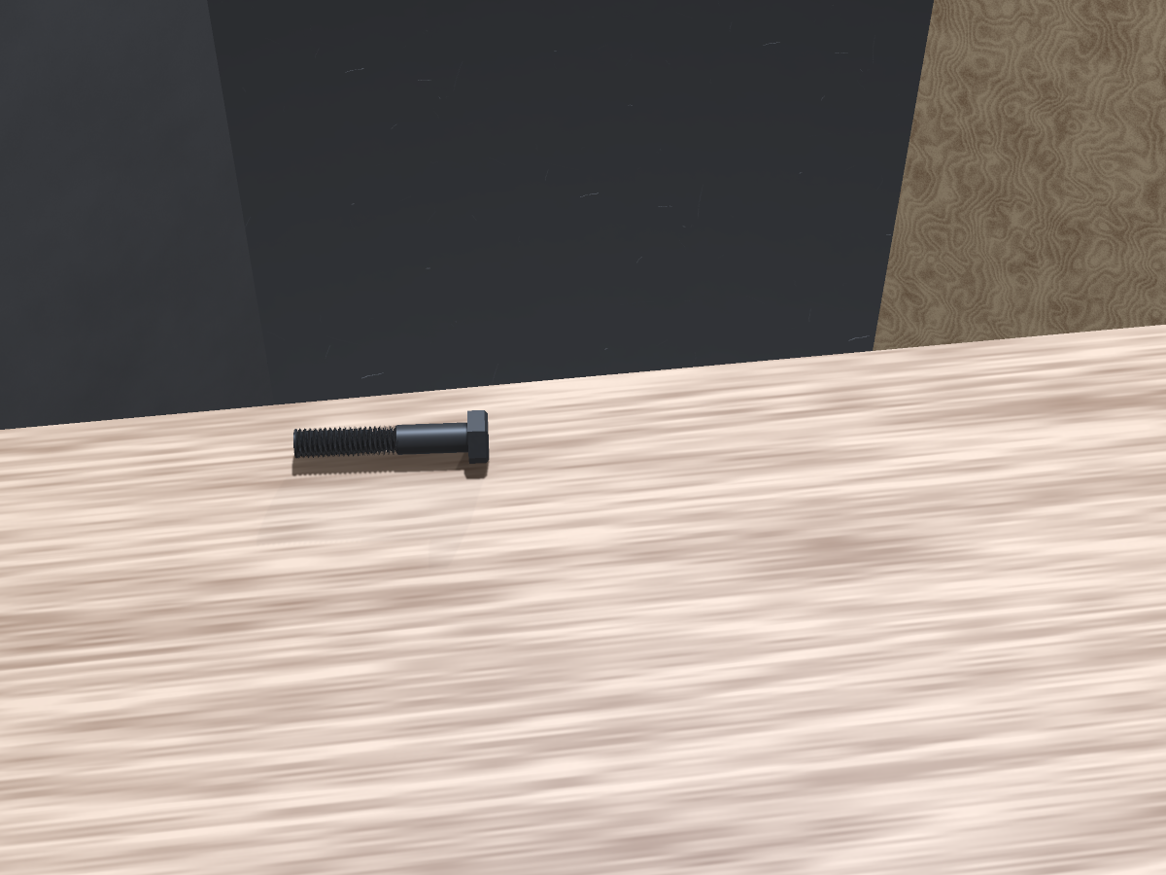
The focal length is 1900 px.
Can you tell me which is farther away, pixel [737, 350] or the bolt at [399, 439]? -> Of the pair pixel [737, 350] and the bolt at [399, 439], the one farther out is pixel [737, 350].
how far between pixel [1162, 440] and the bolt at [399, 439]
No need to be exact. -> The bolt at [399, 439] lies at a distance from pixel [1162, 440] of about 0.12 meters.
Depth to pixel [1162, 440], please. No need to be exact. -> The range from the camera to pixel [1162, 440] is 0.31 meters.
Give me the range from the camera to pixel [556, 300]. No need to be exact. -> The distance between the lens and pixel [556, 300] is 2.24 meters.
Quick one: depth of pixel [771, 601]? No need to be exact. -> Pixel [771, 601] sits 0.29 meters from the camera.
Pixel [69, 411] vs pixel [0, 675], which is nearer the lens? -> Between pixel [0, 675] and pixel [69, 411], the nearer to the camera turns out to be pixel [0, 675].
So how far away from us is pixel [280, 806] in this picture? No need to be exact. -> The camera depth at pixel [280, 806] is 0.27 meters.
